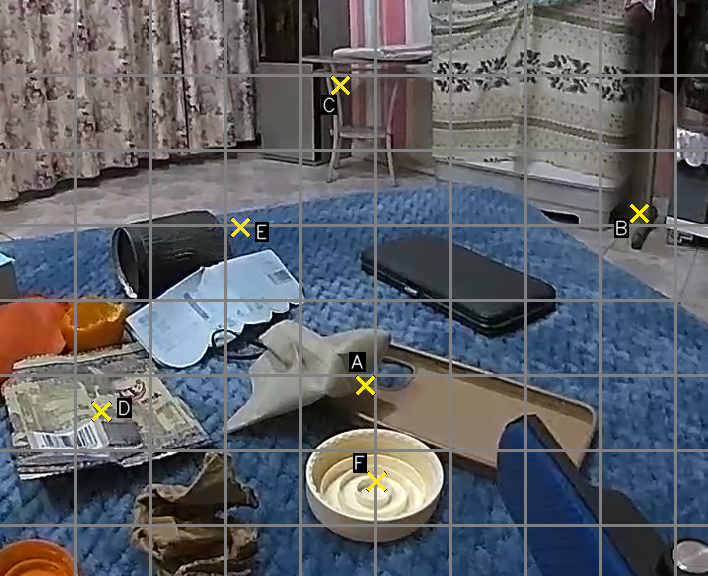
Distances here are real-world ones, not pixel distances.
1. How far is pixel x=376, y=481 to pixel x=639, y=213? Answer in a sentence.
I get 91.6 inches.
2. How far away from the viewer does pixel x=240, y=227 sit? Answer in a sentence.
I'd say 22.4 inches.
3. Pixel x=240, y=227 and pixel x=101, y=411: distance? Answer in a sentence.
They're about 11.6 inches apart.
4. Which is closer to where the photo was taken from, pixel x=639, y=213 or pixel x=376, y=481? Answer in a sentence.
Pixel x=376, y=481 is closer to the camera.
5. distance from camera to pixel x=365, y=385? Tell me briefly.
Somewhere near 14.2 inches.
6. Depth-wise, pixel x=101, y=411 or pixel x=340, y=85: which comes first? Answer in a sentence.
Pixel x=101, y=411 is closer to the camera.
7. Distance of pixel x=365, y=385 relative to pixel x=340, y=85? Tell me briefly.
Approximately 108.1 inches.
